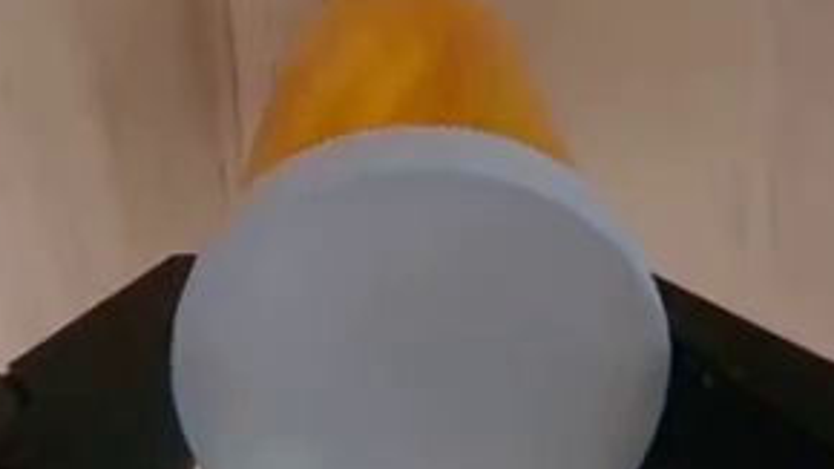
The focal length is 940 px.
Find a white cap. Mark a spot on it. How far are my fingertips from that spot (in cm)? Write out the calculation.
Where the fingertips would meet: at (406, 292), depth ≈ 10.9 cm
White cap: at (421, 355), depth ≈ 7.6 cm
Ahead = object depth - fingertip depth = 7.6 - 10.9 = -3.3 cm
Right of the fingertips ≈ -0.2 cm
Down from the fingertips ≈ 0.0 cm
Total distance = √(ahead² + right² + down²) = √((-3.3)² + (-0.2)² + 0.0²) = 3.3 cm
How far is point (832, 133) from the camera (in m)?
0.154
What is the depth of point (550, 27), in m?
0.151
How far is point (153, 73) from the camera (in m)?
0.157
